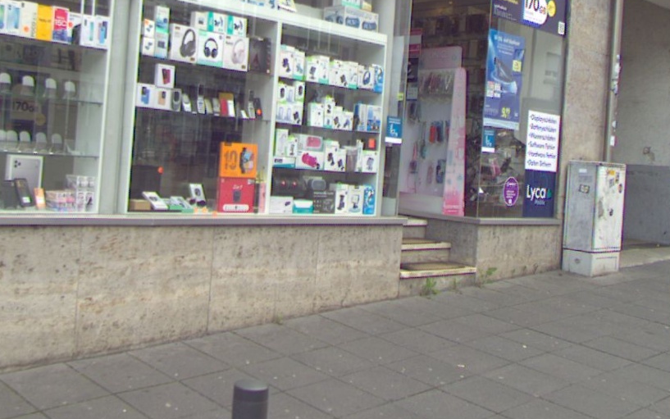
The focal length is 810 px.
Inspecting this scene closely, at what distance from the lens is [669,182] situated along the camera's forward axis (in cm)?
1135

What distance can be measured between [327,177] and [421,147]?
1.41 metres

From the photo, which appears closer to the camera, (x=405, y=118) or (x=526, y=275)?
(x=405, y=118)

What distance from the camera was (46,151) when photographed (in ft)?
14.7

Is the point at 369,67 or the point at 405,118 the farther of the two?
the point at 405,118

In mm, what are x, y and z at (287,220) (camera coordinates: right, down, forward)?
(-336, 70, 5645)

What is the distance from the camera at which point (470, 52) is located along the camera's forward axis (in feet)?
31.5

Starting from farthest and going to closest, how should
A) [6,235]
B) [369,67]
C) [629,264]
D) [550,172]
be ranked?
[629,264], [550,172], [369,67], [6,235]

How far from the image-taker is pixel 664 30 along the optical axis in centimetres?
1137

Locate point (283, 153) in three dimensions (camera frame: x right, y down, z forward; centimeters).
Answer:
(-37, -37, 564)

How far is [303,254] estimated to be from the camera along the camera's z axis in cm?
580

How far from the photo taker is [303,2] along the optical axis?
6.05 meters

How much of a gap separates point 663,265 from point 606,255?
133 centimetres

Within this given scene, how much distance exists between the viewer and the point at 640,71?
1163 centimetres

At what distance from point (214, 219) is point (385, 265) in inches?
70.9

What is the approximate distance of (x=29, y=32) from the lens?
4199 millimetres

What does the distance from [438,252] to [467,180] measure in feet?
2.91

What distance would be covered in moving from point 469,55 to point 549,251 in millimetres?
2640

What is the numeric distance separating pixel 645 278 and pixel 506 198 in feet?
5.00

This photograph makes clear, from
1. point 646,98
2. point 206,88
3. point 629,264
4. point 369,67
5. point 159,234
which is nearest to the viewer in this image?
point 159,234

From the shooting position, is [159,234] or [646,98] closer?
[159,234]

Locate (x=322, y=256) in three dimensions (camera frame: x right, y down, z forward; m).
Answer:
(-0.10, 0.32, 5.96)

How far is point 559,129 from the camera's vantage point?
27.4 feet
